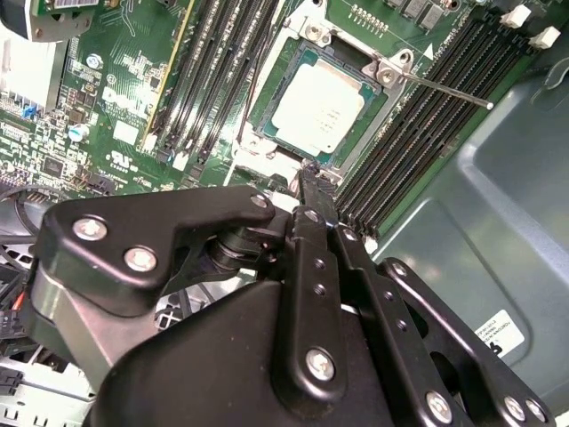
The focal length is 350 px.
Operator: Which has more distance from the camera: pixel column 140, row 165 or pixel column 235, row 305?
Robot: Pixel column 140, row 165.
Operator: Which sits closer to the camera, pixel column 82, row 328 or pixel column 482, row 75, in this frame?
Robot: Pixel column 82, row 328.
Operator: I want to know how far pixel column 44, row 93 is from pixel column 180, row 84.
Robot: Approximately 3.0 inches.
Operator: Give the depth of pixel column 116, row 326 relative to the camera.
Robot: Approximately 2.6 inches.
